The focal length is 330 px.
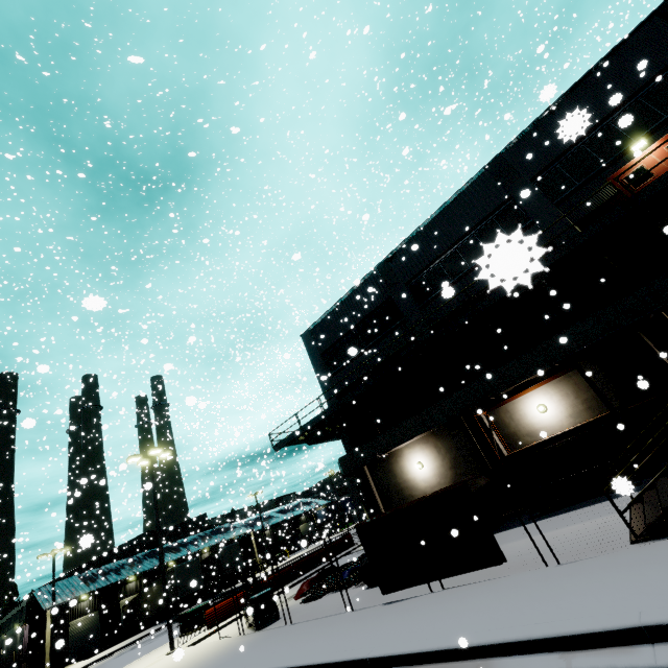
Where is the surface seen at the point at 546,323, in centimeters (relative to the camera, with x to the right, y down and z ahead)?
(970, -50, 1526)

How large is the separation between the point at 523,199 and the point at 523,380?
883 centimetres

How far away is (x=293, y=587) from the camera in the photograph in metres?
21.4

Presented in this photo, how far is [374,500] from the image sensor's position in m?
19.8

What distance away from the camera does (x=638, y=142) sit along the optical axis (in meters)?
13.8

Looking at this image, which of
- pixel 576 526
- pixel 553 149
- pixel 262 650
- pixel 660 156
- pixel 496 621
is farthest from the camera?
pixel 553 149

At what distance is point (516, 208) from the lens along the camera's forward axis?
1616cm

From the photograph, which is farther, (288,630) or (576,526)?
(288,630)

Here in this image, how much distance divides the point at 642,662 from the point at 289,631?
10.6 meters

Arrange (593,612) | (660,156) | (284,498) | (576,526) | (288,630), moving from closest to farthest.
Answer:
(593,612), (576,526), (288,630), (660,156), (284,498)

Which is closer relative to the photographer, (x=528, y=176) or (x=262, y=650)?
(x=262, y=650)

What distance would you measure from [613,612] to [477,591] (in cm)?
350

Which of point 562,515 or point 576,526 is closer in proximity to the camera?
point 576,526

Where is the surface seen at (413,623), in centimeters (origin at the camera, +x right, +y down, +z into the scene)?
(178, 644, 743)

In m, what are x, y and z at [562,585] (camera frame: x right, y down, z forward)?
(4.26, 4.69, 6.24)

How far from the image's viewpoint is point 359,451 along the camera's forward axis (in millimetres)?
19562

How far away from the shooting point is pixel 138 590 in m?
42.7

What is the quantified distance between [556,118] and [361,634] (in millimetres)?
21692

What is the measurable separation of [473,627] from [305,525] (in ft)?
245

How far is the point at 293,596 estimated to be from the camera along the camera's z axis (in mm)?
18094

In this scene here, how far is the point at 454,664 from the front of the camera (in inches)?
222

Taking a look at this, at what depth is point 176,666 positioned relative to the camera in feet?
43.4

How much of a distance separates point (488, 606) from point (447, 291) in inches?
275
